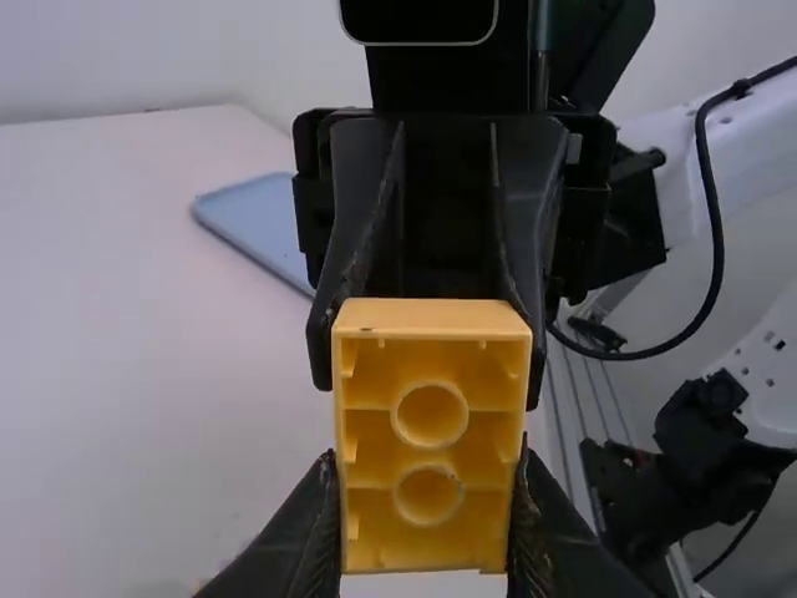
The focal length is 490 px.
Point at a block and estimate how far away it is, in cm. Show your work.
Position in the image: (430, 373)
Edges: (431, 299), (431, 569)
Apparent span = 569 − 299 = 270 px
Physical span ≈ 4.8 cm
Depth = focal length × physical span ÷ apparent span = 490 × 4.8 ÷ 270 = 8.7 cm
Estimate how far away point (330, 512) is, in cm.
7.9
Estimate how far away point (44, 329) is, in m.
0.324
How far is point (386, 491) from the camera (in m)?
0.085
